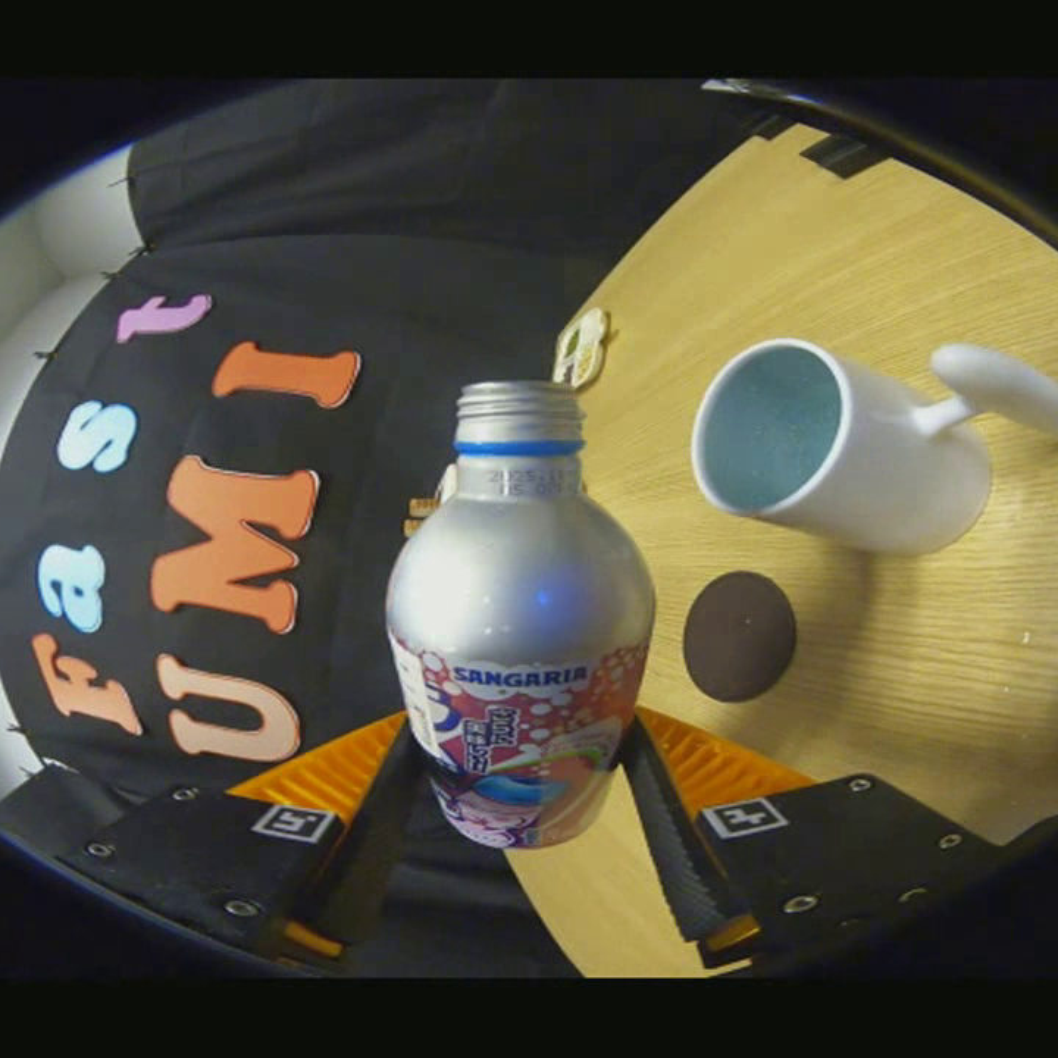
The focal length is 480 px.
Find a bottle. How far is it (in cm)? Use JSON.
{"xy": [523, 600], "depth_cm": 9.0}
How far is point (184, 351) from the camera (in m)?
0.63
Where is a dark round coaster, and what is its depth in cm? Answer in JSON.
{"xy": [738, 629], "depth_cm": 22.4}
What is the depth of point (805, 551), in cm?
18.7
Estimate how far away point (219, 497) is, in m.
0.66
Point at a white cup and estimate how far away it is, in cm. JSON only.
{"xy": [829, 457], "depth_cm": 9.6}
